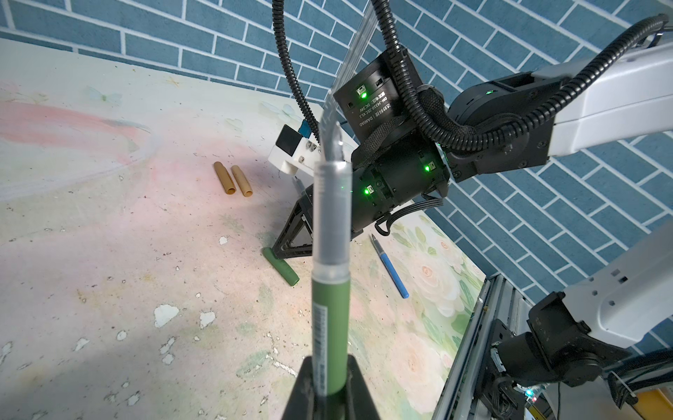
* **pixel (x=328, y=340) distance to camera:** 7 centimetres
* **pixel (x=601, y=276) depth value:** 29 centimetres
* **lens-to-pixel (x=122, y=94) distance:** 38 centimetres
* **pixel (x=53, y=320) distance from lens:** 18 centimetres
